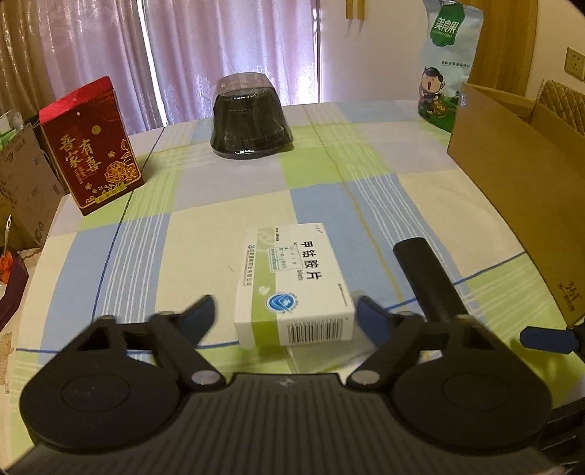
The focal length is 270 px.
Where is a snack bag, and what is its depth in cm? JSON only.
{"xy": [446, 62], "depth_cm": 35.9}
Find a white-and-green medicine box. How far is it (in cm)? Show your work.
Location: (294, 289)
Edges: (236, 291), (344, 279)
Size in the image = sqrt((344 - 236)^2 + (291 - 279)^2) = 109 px
Real size: about 7.0 cm
Depth = focal length * real size / size in the image = 270 * 7.0 / 109 = 17.3 cm
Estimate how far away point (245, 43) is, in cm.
104.5
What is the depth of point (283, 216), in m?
0.29
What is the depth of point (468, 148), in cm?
32.3
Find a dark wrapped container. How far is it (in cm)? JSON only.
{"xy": [251, 117], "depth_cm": 35.2}
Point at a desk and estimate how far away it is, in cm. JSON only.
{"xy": [227, 194], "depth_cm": 32.3}
